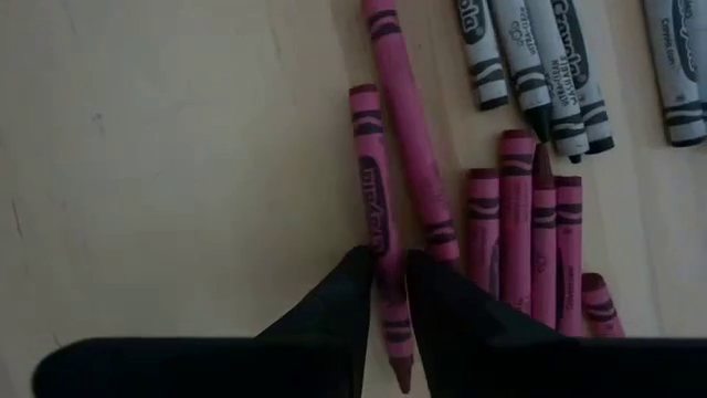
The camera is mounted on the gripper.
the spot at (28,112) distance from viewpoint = 9.0 cm
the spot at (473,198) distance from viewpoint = 10.5 cm
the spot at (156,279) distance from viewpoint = 9.8 cm
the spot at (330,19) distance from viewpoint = 9.9 cm
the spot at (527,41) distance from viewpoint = 9.8 cm
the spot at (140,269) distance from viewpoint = 9.8 cm
